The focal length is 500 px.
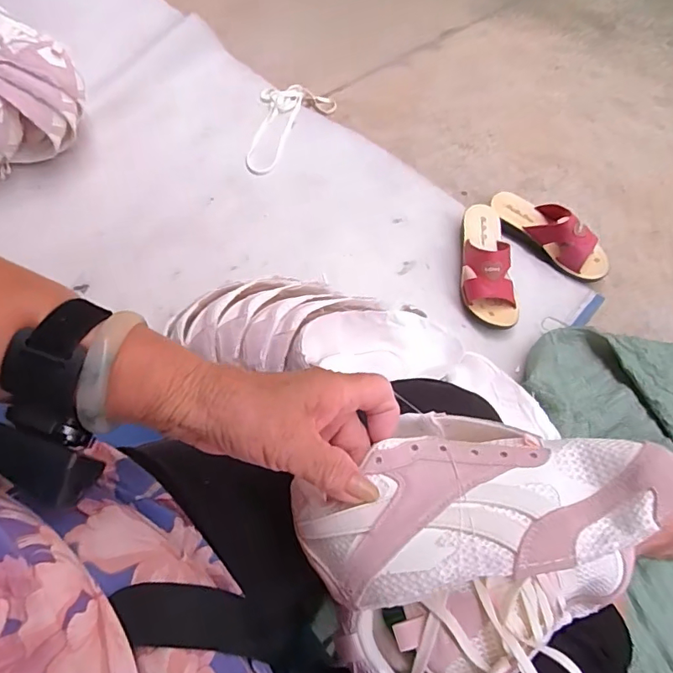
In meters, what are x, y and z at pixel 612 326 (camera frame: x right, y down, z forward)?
(0.469, -0.018, 0.853)

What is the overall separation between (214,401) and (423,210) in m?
0.742

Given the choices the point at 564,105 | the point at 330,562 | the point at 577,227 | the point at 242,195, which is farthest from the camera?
the point at 564,105

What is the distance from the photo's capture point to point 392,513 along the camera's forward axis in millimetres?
262

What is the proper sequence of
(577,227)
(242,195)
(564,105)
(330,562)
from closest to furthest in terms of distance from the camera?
(330,562) → (577,227) → (242,195) → (564,105)

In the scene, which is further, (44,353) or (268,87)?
(268,87)

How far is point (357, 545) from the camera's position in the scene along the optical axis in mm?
264

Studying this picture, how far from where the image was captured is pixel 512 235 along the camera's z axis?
2.929 ft

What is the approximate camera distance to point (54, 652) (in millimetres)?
167

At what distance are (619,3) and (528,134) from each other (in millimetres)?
509

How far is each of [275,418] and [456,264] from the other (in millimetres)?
676

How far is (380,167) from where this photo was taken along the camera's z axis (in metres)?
0.958

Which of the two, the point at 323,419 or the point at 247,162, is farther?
the point at 247,162

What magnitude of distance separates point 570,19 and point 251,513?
52.01 inches

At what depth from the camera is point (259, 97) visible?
3.348 ft

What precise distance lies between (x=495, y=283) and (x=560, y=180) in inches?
13.26

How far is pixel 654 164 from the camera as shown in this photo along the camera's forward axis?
0.985m

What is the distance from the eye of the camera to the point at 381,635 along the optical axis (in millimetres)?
349

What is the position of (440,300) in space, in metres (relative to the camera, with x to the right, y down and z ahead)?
(0.177, -0.061, 0.851)

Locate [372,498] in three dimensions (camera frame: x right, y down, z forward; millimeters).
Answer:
(19, 87, 268)

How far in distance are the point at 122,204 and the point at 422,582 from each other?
86.6cm

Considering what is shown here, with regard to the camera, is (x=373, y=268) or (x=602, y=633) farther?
(x=373, y=268)

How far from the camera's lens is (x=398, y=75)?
3.508ft
